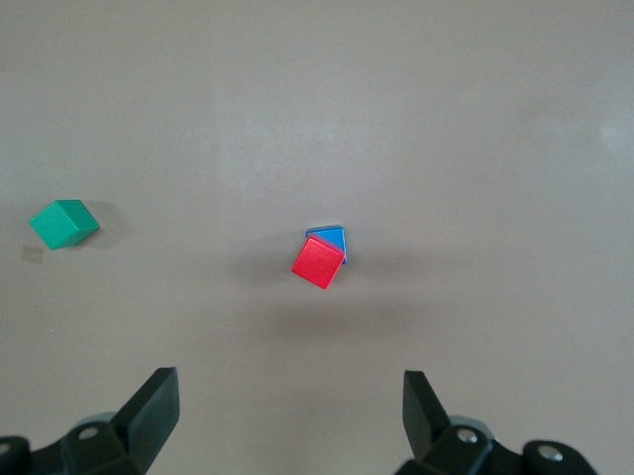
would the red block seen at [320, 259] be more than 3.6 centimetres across Yes.
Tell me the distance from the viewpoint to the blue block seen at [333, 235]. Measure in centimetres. Close to 50.6 centimetres.
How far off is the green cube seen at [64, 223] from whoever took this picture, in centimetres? The green cube seen at [64, 223] sits about 50.0 centimetres away.
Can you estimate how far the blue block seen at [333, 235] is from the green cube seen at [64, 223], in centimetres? About 35.4 centimetres, straight-line.
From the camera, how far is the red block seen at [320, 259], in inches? About 18.3 inches from the camera.
